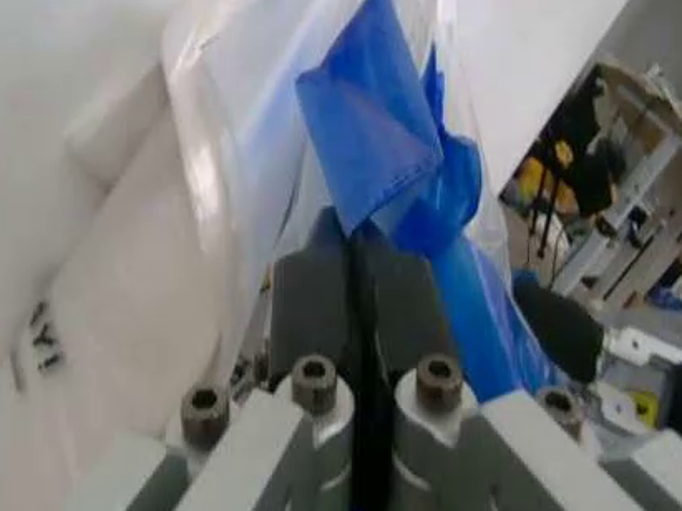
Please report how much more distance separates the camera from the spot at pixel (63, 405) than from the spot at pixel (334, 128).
5.6 inches.
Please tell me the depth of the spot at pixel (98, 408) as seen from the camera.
10.8 inches.
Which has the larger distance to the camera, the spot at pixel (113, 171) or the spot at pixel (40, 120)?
The spot at pixel (113, 171).
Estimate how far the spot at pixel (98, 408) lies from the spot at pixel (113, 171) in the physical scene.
3.8 inches.
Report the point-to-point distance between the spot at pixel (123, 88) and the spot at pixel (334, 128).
6.9 inches.
